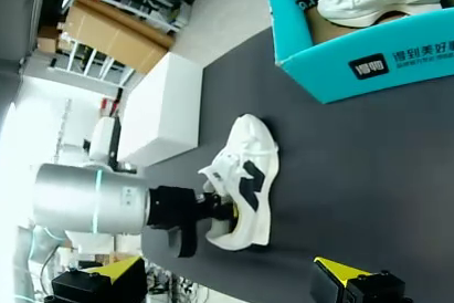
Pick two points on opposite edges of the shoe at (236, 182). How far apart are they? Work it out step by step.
Physical size ≈ 27.8 cm
Endpoints: (228, 249), (246, 114)
Apparent size = sqrt((246 - 228)^2 + (249 - 114)^2) = 136 px
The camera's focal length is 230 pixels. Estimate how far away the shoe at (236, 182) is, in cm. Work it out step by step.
Depth = focal length * physical size / apparent size = 230 * 27.8 / 136 = 47.0 cm
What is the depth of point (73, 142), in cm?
392.6
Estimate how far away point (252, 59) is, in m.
0.585
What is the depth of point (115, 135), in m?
1.692
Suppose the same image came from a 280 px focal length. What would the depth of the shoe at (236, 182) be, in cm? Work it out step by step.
Depth = focal length * physical size / apparent size = 280 * 27.8 / 136 = 57.2 cm
